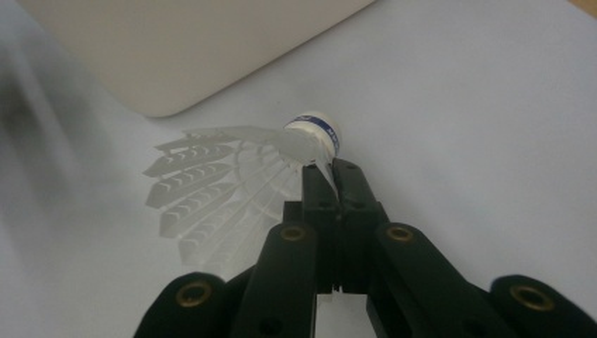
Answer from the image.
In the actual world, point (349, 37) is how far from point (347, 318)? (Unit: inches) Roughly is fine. Around 8 inches.
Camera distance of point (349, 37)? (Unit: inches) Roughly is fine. Around 10 inches.
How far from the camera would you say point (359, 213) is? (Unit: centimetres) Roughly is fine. Around 8 centimetres.
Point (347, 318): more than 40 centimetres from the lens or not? Nope.
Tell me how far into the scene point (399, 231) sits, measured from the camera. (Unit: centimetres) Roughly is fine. Around 7 centimetres.
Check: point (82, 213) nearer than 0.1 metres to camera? Nope.
